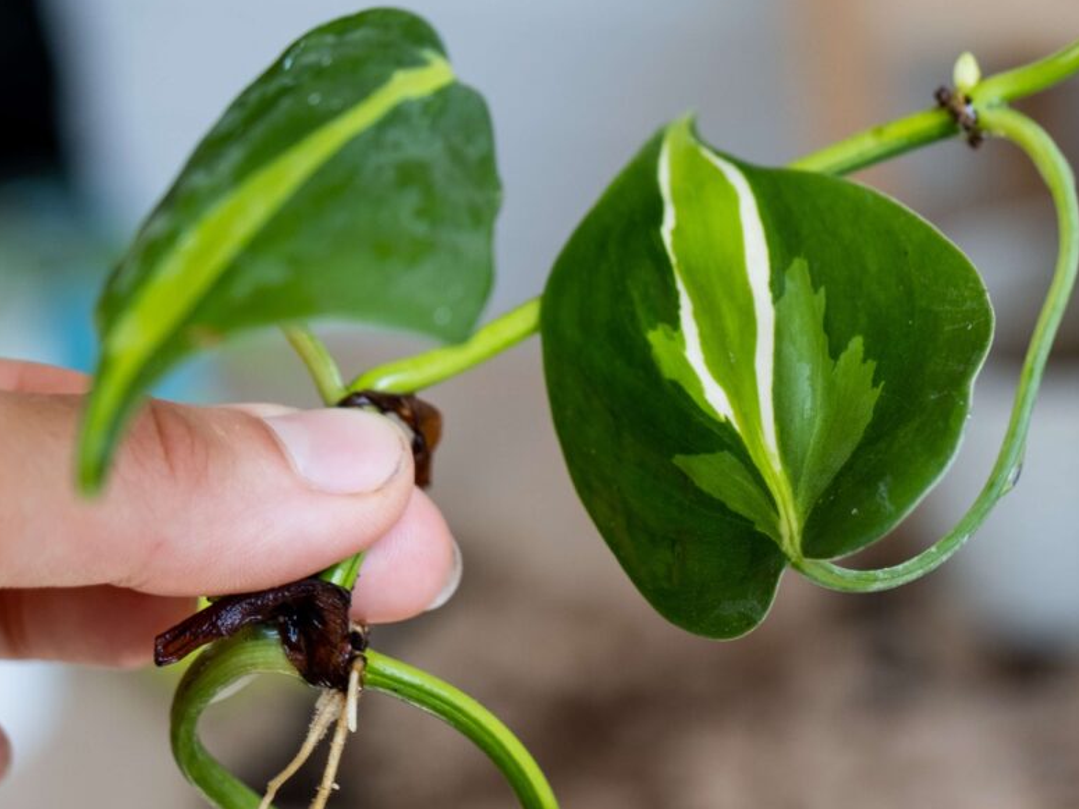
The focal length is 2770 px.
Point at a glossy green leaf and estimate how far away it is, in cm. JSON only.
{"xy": [752, 372], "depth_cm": 33.2}
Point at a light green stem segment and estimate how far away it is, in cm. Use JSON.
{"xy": [822, 165], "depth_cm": 35.6}
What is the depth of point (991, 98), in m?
0.353
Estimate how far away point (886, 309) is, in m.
0.326
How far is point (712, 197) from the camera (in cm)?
33.0
